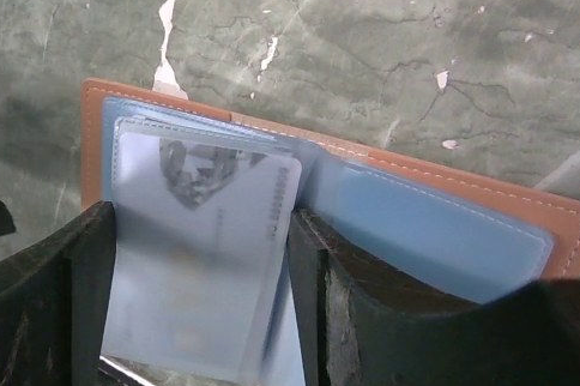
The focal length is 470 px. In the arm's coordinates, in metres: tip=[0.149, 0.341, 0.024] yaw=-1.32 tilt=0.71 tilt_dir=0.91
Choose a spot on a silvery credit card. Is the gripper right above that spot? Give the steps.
Silvery credit card: at (203, 200)
Going straight down, the gripper lands at: (213, 209)
Gap right in the image ≈ 0.001 m
Gap up in the image ≈ 0.006 m
Image right, in the arm's axes = (cos(yaw), sin(yaw)) = (cos(-1.32), sin(-1.32)) = (0.248, -0.969)
Image up, in the arm's axes = (-sin(yaw), cos(yaw)) = (0.969, 0.248)
Move = gap right × image right + gap up × image up = 0.001 × (0.248, -0.969) + 0.006 × (0.969, 0.248) = (0.006, 0.001) m
Goal = tip + move = (0.149, 0.341) + (0.006, 0.001) = (0.155, 0.342) m
Distance to move = √(0.006² + 0.001²) = 0.006 m
Lined up (within 0.02 m)? 0.006 < 0.02, so yes
